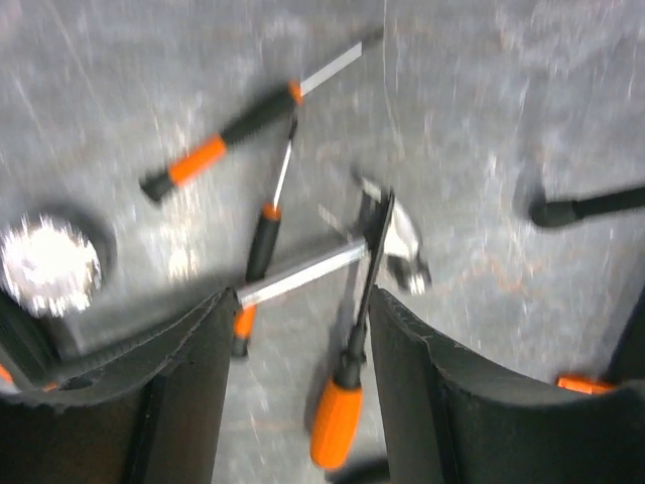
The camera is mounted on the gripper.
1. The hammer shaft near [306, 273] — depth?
around 241 mm
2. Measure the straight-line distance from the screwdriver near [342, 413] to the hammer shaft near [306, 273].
around 94 mm
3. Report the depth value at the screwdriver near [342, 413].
around 266 mm
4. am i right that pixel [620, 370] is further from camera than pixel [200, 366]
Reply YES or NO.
YES
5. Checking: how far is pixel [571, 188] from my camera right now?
around 263 mm
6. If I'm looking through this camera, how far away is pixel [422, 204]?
around 254 mm
